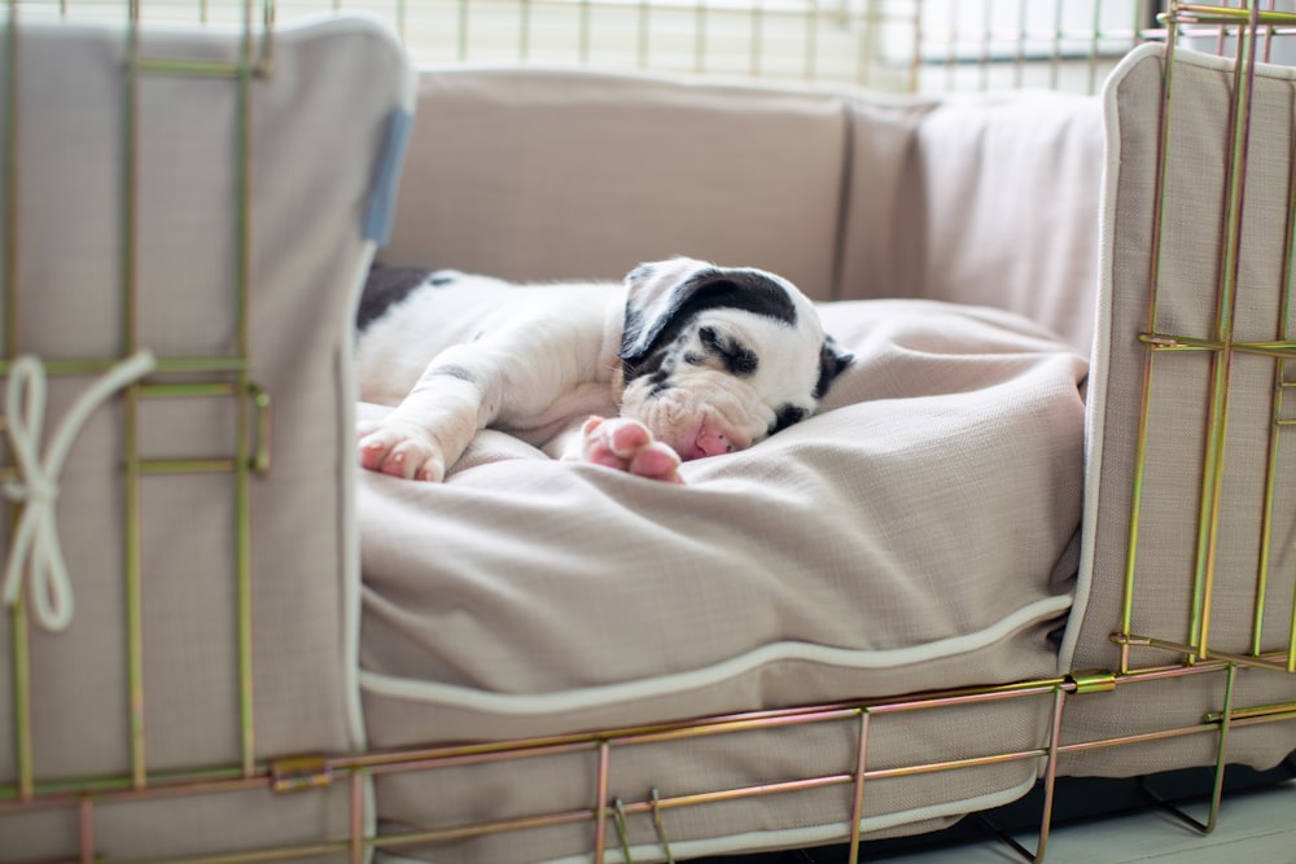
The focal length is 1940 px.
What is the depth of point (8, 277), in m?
0.885
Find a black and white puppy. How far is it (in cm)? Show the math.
Position in the image: (586, 367)
Edge pixels: (360, 371), (846, 355)
Apparent span = √((846 - 360)² + (371 - 355)²) = 486 px
Real span ≈ 31.0 cm
Depth = focal length × real span / apparent span = 1940 × 31.0 / 486 = 123.7 cm
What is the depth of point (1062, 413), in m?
1.151
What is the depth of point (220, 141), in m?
0.904
